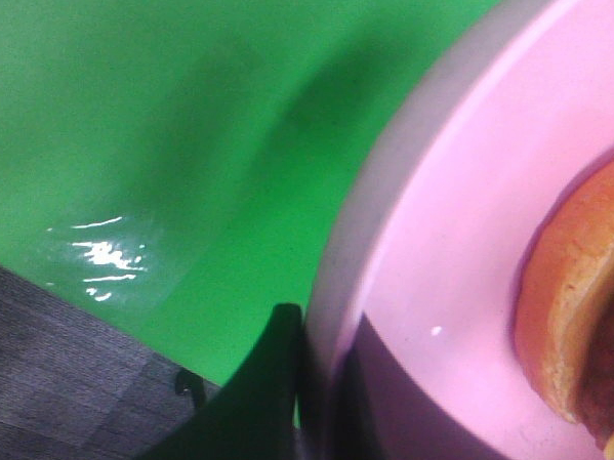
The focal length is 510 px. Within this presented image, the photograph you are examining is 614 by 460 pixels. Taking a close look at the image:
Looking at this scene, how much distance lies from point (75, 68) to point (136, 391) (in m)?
1.09

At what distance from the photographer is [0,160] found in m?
0.18

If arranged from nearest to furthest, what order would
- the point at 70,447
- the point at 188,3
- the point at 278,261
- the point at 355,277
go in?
the point at 355,277 < the point at 188,3 < the point at 278,261 < the point at 70,447

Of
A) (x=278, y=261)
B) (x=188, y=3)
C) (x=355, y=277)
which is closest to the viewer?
(x=355, y=277)

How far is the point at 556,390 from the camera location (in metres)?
0.15

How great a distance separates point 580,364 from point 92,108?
184mm

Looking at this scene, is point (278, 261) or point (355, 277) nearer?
point (355, 277)

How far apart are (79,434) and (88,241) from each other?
1094 millimetres

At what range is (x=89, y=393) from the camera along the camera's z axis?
1.11 metres

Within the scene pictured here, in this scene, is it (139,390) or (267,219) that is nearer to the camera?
(267,219)

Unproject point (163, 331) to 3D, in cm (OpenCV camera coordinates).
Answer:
(-6.3, 4.5, 23.0)

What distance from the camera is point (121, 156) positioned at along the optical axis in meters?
0.20

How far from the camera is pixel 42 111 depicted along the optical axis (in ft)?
0.60

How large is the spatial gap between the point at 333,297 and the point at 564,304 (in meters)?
0.08

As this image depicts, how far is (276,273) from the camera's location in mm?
245

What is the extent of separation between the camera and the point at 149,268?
8.64 inches

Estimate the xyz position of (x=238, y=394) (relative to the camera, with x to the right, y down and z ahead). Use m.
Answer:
(-0.010, 0.025, 0.080)

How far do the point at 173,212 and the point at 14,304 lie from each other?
915 millimetres

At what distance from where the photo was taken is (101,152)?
0.20m

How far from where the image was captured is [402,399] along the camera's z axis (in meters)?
0.08

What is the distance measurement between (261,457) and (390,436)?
0.02 m

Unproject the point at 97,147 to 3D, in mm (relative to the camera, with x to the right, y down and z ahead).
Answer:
(-79, -32, 196)
